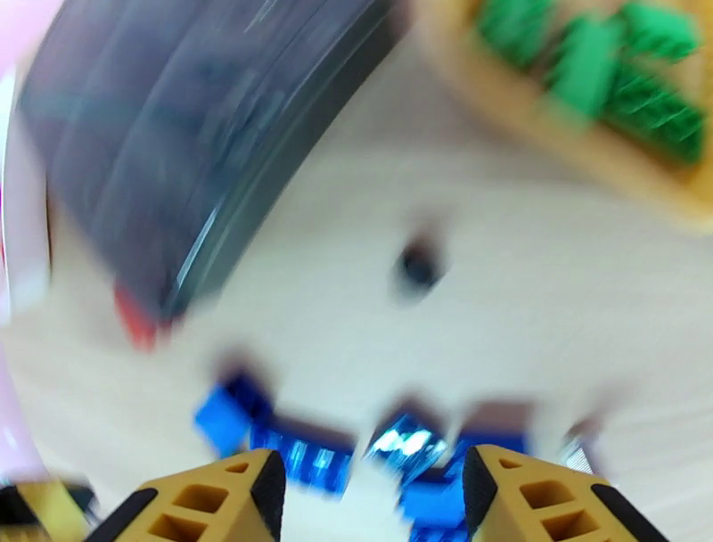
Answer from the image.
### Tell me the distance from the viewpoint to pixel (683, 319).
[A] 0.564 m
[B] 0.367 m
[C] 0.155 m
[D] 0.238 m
[C] 0.155 m

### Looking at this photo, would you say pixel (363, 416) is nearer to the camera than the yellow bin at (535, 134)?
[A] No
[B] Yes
[A] No

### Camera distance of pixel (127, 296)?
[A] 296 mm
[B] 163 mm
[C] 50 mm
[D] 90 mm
[B] 163 mm

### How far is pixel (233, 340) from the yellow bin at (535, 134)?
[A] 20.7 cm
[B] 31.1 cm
[A] 20.7 cm

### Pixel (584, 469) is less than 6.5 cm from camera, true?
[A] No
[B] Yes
[A] No

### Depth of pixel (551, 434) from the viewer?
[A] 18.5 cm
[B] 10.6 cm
[A] 18.5 cm

